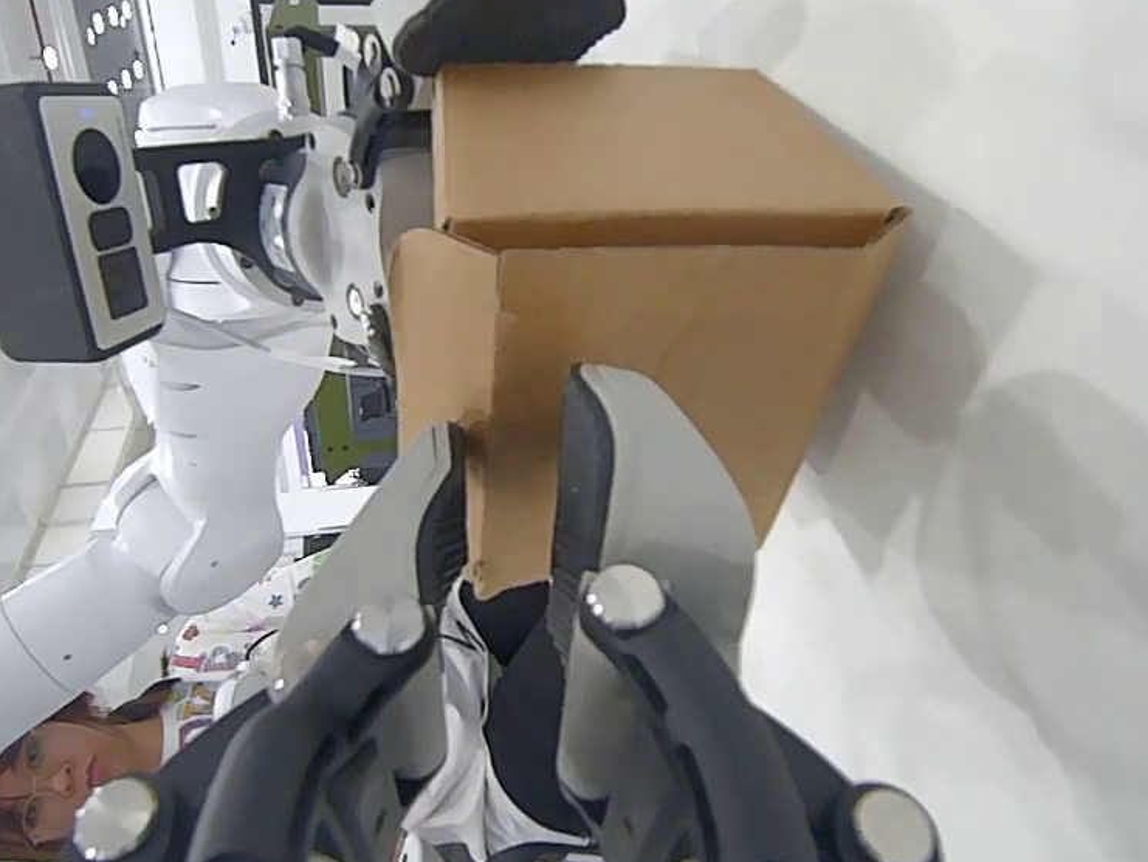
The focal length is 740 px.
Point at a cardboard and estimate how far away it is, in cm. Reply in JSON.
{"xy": [676, 225], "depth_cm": 11.8}
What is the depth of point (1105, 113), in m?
0.100
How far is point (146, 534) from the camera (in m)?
0.515
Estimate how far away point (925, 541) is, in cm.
15.0
